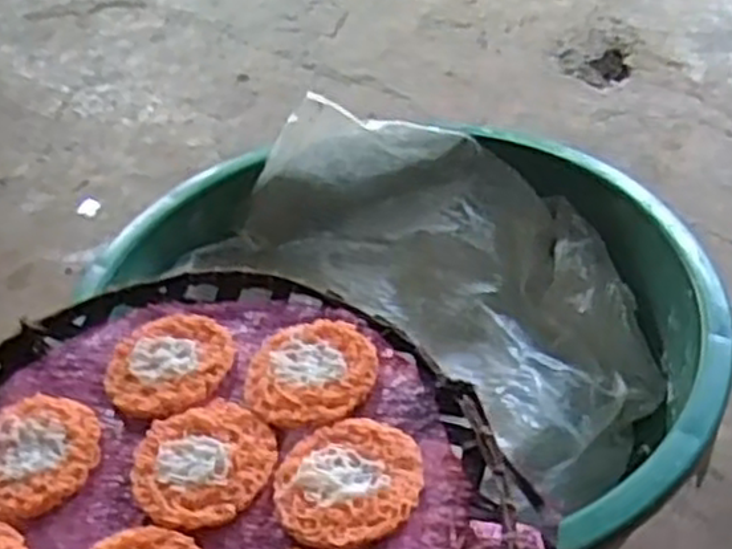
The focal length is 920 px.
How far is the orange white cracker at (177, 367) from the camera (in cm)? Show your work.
Endpoints: (108, 365), (234, 365)
True size ≈ 8.0 cm
Size in the image = 234 - 108 = 126 px
Distance = focal length * true size / size in the image = 920 * 8.0 / 126 = 58.4 cm
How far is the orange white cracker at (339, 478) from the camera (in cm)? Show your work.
Endpoints: (272, 485), (423, 485)
True size ≈ 8.2 cm
Size in the image = 423 - 272 = 151 px
Distance = focal length * true size / size in the image = 920 * 8.2 / 151 = 50.0 cm
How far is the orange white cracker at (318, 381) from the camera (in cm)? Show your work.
Endpoints: (245, 374), (378, 374)
True size ≈ 8.0 cm
Size in the image = 378 - 245 = 133 px
Distance = focal length * true size / size in the image = 920 * 8.0 / 133 = 55.3 cm
